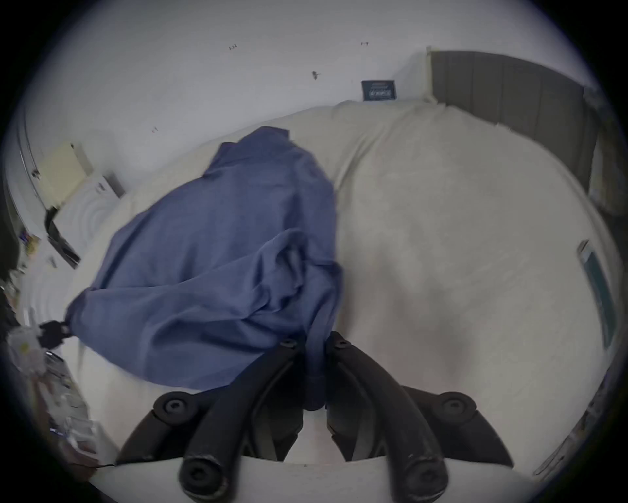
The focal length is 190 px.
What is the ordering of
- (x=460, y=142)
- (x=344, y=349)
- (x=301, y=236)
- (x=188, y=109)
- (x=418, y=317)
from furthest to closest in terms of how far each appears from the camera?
(x=188, y=109) → (x=460, y=142) → (x=301, y=236) → (x=418, y=317) → (x=344, y=349)

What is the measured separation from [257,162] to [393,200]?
0.696 feet

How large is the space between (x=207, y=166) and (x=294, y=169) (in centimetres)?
33.8

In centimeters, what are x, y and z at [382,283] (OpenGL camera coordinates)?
(5.2, -2.4, -13.3)

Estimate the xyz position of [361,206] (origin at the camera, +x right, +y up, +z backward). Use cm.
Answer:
(5.0, 4.8, -18.8)

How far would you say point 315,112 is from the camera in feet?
2.129

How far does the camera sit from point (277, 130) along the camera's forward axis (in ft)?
1.003

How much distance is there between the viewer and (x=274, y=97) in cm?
69.8

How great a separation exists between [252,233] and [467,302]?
0.205 m

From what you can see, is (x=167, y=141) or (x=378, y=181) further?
(x=167, y=141)

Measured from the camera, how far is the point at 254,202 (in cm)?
21.1

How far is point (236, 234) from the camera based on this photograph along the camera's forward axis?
0.622 feet

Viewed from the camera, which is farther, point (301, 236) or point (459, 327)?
point (301, 236)

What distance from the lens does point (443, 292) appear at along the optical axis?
11.7 cm

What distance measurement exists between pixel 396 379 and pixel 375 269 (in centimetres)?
8.3

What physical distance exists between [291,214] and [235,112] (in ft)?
3.138

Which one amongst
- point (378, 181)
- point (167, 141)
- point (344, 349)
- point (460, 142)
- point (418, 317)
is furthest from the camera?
point (167, 141)

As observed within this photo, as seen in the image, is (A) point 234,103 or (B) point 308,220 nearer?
(B) point 308,220

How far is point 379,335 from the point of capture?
0.111m

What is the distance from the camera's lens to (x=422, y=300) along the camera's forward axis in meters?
0.118

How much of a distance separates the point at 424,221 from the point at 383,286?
84mm

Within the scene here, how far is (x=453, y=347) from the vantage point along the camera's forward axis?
91 millimetres

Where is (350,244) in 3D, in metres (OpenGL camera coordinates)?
(0.032, 0.006, -0.161)
